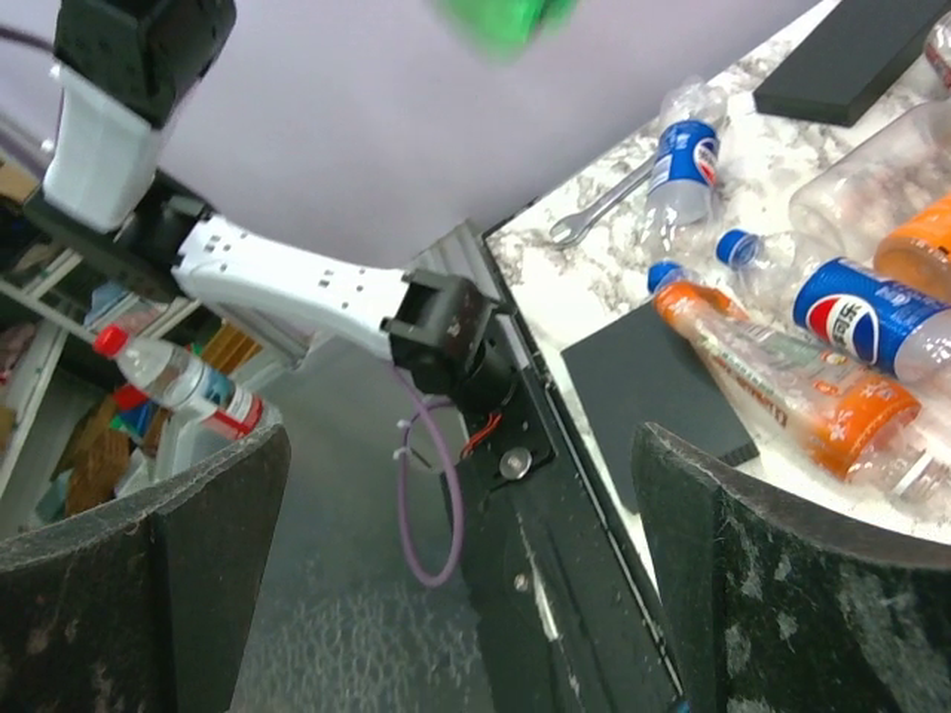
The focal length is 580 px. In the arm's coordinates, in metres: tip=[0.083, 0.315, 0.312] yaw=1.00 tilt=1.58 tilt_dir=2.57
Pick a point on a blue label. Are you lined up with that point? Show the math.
Blue label: pixel (864, 312)
Where the gripper would land if lowered straight down: (732, 676)
Gap right in the image ~ 0.144 m
Gap up in the image ~ 0.173 m
Image right, in the arm's axes = (cos(yaw), sin(yaw)) = (cos(1.00), sin(1.00)) = (0.540, 0.841)
Image up, in the arm's axes = (-sin(yaw), cos(yaw)) = (-0.841, 0.540)
Move = gap right * image right + gap up * image up = 0.144 * (0.540, 0.841) + 0.173 * (-0.841, 0.540) = (-0.068, 0.215) m
New position = tip + move = (0.083, 0.315) + (-0.068, 0.215) = (0.015, 0.530) m
Distance to move = sqrt((-0.068)**2 + 0.215**2) = 0.225 m
Lined up (within 0.02 m)? 0.225 >= 0.02, so no
